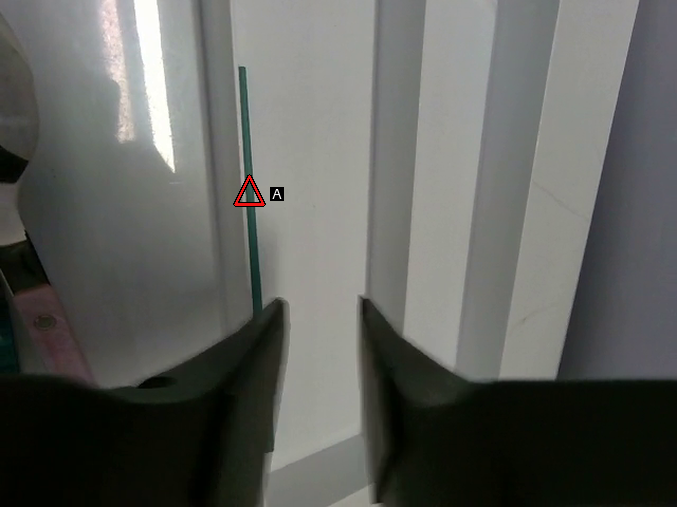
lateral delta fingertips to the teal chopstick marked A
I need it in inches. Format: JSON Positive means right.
{"right_in": -1.3}
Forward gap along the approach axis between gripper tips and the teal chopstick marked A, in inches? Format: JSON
{"value_in": 2.0}
